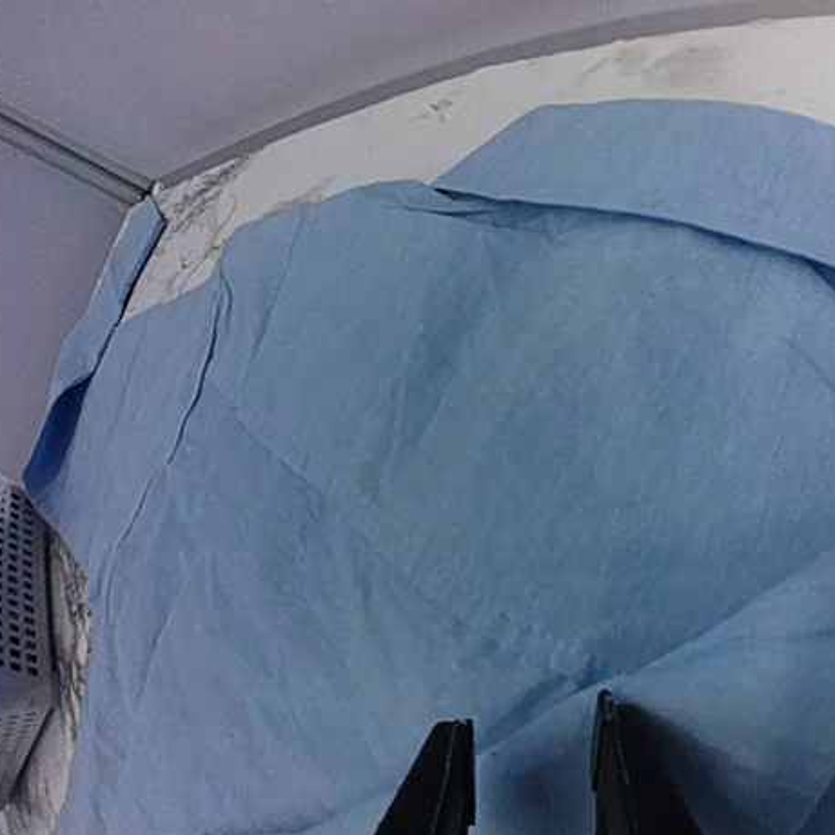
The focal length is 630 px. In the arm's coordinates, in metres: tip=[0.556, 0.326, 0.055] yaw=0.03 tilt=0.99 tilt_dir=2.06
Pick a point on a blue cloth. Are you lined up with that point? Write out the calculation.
Blue cloth: at (619, 407)
Where the gripper would land, going straight down: (611, 727)
Error right in the picture ~ 0.009 m
Error up in the picture ~ 0.070 m
Picture right, in the arm's axes = (cos(yaw), sin(yaw)) = (cos(0.03), sin(0.03)) = (1.000, 0.030)
Picture up, in the arm's axes = (-sin(yaw), cos(yaw)) = (-0.030, 1.000)
Move = error right * picture right + error up * picture up = 0.009 * (1.000, 0.030) + 0.070 * (-0.030, 1.000) = (0.007, 0.070) m
Goal = tip + move = (0.556, 0.326) + (0.007, 0.070) = (0.563, 0.396) m
Length of the move = sqrt(0.007**2 + 0.070**2) = 0.070 m
Lined up (within 0.02 m)? 0.070 >= 0.02, so no
